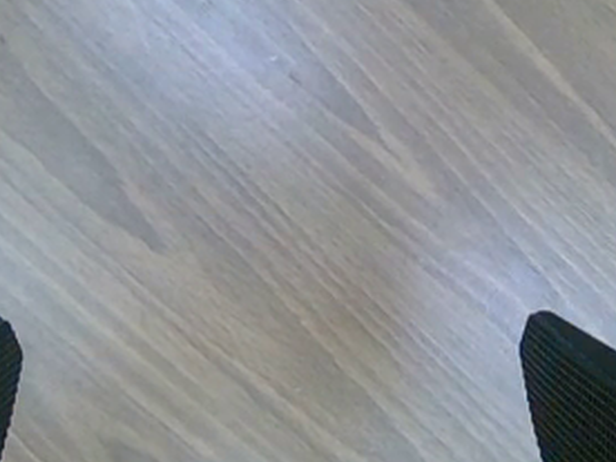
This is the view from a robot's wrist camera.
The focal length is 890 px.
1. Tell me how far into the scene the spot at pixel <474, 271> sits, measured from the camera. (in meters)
0.308
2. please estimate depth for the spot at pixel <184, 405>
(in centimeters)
31.3
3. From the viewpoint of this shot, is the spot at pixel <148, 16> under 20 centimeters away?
No
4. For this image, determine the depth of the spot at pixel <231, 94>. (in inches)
12.1
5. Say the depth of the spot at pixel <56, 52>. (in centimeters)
31.0
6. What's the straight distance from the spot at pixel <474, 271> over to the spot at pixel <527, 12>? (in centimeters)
9.1
